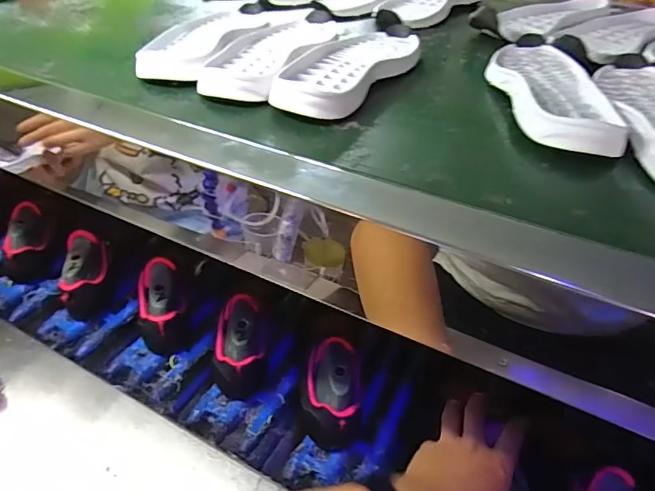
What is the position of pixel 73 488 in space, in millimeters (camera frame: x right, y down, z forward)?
(-267, 255, 487)

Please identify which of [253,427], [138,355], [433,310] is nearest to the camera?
[433,310]

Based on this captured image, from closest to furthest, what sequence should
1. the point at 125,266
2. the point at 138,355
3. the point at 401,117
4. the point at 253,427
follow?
1. the point at 401,117
2. the point at 253,427
3. the point at 138,355
4. the point at 125,266

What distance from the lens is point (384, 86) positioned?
1.450 ft

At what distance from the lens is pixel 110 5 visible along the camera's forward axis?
3.821 ft

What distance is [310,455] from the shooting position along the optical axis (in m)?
0.547

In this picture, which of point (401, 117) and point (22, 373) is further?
point (22, 373)

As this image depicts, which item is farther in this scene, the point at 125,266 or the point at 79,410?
the point at 125,266

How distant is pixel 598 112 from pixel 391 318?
254 millimetres

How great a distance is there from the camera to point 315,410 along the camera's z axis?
52.9cm

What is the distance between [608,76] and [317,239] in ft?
1.777

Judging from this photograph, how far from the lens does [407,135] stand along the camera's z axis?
1.248 ft

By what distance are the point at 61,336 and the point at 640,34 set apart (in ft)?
2.869

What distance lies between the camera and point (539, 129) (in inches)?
13.77

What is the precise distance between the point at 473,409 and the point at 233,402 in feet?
0.992

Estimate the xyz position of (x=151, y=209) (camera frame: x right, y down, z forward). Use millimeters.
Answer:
(-410, -83, 1079)

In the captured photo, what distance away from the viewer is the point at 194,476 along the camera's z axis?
0.485 meters

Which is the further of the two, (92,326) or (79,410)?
(92,326)

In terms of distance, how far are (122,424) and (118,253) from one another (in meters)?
0.343

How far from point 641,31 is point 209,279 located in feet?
2.198

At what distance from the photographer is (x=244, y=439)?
0.561 meters

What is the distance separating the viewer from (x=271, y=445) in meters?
0.765

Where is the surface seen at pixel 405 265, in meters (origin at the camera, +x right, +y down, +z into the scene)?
(0.076, 0.020, 0.449)
